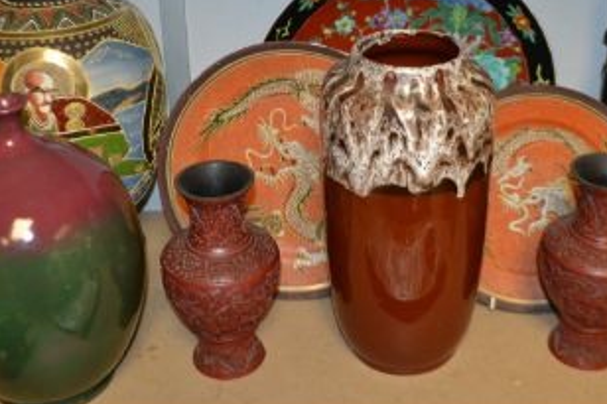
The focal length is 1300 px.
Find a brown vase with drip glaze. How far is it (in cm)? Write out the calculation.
Location: (404, 196)
Endpoints: (401, 373), (408, 34)
Size in the image = √((408 − 401)² + (373 − 34)²) = 339 px
Actual size ≈ 25.0 cm
Distance = focal length × actual size / size in the image = 1300 × 25.0 / 339 = 95.9 cm
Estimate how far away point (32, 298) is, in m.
0.91
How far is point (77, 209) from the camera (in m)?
0.93
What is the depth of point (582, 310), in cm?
101.5
